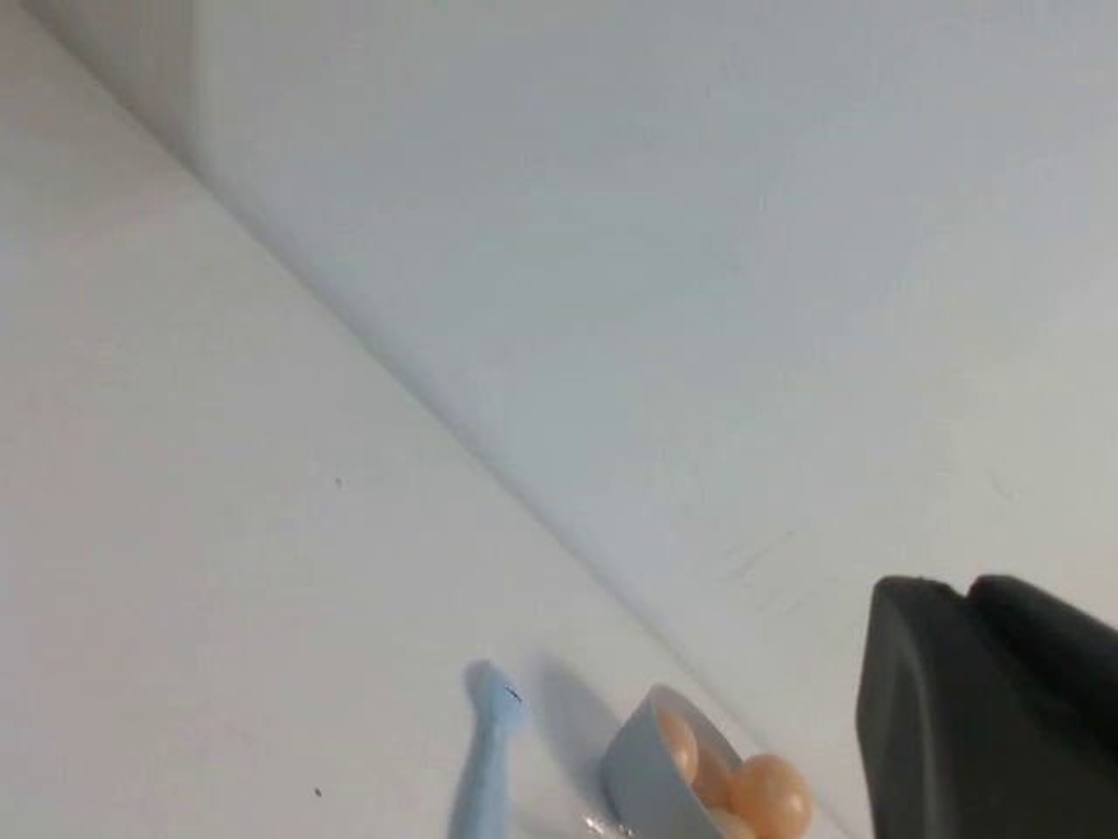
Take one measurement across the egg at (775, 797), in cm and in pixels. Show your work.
Real size ≈ 4.5 cm
Endpoints: (731, 797), (813, 797)
Apparent size = 813 − 731 = 82 px
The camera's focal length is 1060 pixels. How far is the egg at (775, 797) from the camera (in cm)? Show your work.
Distance from the camera = focal length × real size / apparent size = 1060 × 4.5 / 82 = 58.2 cm
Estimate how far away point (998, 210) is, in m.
0.688
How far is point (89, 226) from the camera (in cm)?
56.8
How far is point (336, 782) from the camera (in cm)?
38.9
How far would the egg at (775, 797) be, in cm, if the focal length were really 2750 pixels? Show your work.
Distance from the camera = focal length × real size / apparent size = 2750 × 4.5 / 82 = 150.9 cm
